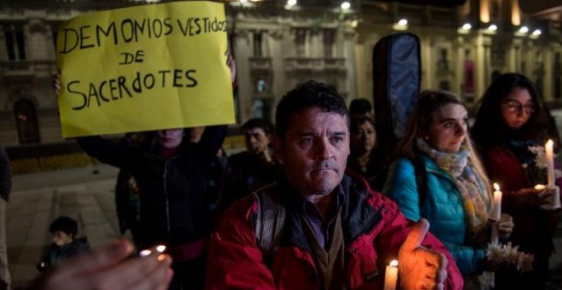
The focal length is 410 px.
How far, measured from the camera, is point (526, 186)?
2613 millimetres

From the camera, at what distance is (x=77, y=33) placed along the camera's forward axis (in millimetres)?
2941

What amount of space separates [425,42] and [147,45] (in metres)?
40.2

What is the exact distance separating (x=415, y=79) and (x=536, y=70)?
5507cm

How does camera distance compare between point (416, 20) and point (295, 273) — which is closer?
point (295, 273)

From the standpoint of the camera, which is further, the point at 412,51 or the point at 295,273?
the point at 412,51

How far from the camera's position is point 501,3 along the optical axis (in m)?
45.3

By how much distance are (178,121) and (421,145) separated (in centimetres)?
167

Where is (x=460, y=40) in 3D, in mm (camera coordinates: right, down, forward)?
(18426, -10657, 41663)

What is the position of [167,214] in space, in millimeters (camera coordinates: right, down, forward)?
(-875, 536, 3131)

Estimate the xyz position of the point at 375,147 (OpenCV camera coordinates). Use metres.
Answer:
(0.87, 0.02, 3.75)

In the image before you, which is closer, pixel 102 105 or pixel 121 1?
pixel 102 105

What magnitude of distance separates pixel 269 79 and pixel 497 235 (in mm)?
29819

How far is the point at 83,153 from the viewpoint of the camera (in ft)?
66.6

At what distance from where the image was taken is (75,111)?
2.90m

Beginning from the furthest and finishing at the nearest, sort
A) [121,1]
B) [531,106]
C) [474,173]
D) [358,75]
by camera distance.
[358,75]
[121,1]
[531,106]
[474,173]

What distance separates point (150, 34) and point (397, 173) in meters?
2.01

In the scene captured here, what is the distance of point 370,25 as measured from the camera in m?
35.9

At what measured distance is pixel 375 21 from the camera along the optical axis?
36340 mm

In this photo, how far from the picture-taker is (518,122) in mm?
2779

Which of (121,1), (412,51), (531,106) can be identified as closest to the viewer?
(531,106)

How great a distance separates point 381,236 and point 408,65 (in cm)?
217

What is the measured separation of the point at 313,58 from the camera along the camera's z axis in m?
32.7
